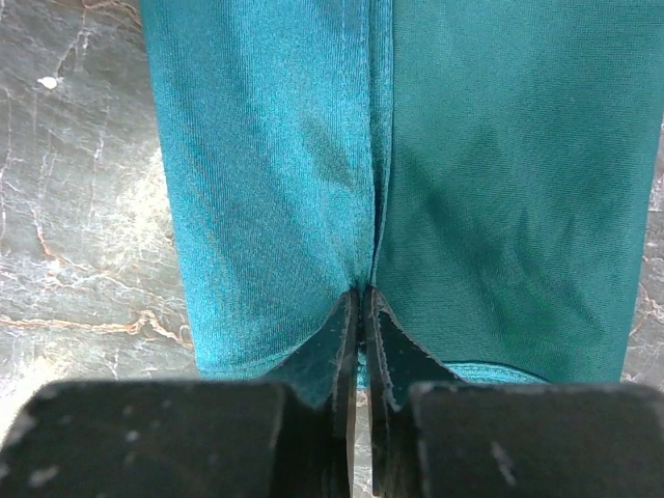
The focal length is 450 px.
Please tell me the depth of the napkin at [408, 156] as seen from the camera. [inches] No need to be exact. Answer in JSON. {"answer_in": 6}
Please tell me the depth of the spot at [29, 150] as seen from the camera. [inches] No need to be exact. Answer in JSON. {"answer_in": 6}
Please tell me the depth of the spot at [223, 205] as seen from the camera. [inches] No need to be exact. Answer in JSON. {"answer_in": 6}
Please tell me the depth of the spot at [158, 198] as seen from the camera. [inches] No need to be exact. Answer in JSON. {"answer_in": 6}
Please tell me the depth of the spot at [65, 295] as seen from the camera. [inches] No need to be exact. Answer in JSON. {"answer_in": 6}
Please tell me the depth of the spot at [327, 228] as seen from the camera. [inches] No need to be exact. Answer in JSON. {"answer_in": 6}
